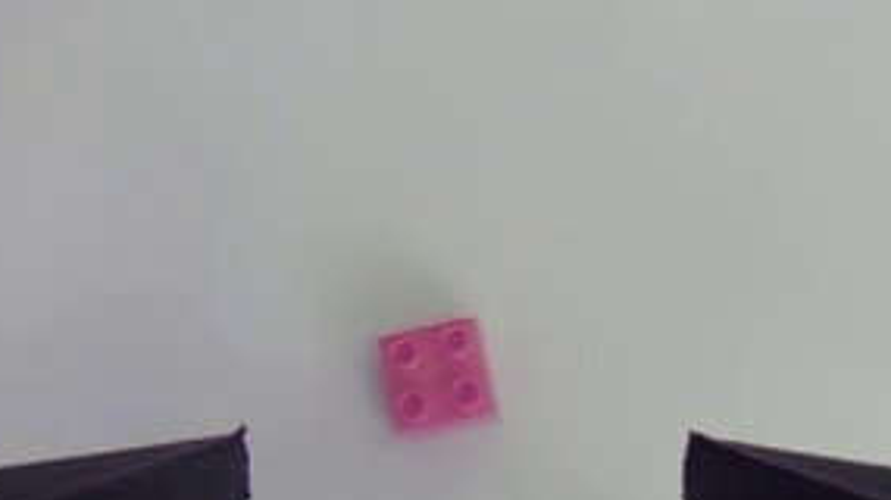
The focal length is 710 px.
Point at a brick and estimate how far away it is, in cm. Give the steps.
Position in the image: (439, 373)
Opposite edges: (424, 327), (444, 428)
Size in pixels = sqrt((444 - 424)^2 + (428 - 327)^2) = 103 px
True size: about 3.2 cm
Distance = focal length * true size / size in pixels = 710 * 3.2 / 103 = 22.1 cm
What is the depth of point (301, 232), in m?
0.252
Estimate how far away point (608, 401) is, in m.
0.224
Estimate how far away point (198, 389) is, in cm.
23.8
